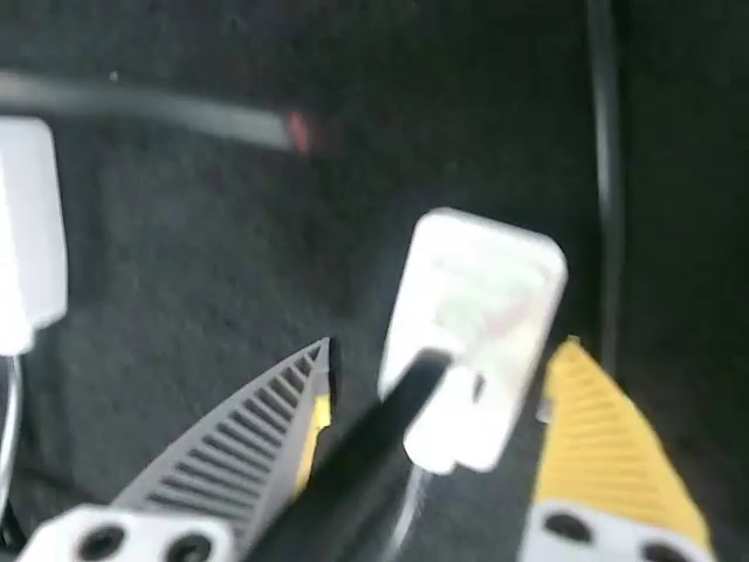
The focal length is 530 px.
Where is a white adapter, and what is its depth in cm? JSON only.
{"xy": [32, 234], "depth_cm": 13.0}
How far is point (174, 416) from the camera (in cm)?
15.1
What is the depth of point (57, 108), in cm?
13.3
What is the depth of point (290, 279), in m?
0.135
